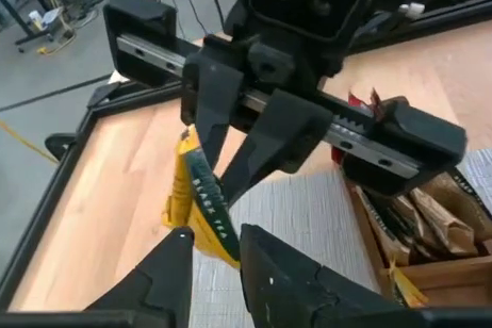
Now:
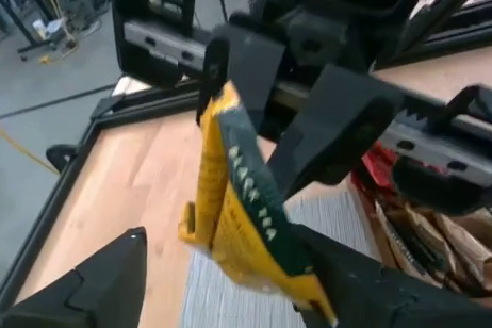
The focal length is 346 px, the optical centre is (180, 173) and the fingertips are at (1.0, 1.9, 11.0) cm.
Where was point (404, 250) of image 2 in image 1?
[378, 219]
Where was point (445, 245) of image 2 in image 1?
[415, 212]
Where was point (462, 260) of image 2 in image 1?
[430, 225]
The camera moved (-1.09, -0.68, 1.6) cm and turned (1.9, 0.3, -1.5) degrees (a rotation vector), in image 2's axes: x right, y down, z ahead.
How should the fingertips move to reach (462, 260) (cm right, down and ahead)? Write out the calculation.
In image 1: (430, 225)
Lens distortion: small
Corrected for the turn = (430, 225) rotated by (-1.9, -0.3, 1.5) degrees = (427, 243)
Disparity in x = 427 - 462 = -35 px
Pixels from centre = 427 - 180 = 247 px
Depth = (focal length · move right - pixels from centre · move ahead) / disparity = (346 · (-1.09) - 247 · 1.6) / (-35) = (-377.14 - 395.2) / (-35) = -772.34 / (-35) = 22.1 cm
Right of the camera ≈ 18.3 cm
Down from the camera ≈ 5.6 cm
From the fingertips = (right, down, depth) - fingertips = (18.3, 5.6, 22.1) - (1.0, 1.9, 11.0) = (17.3, 3.7, 11.1) cm
Between the fingers? no
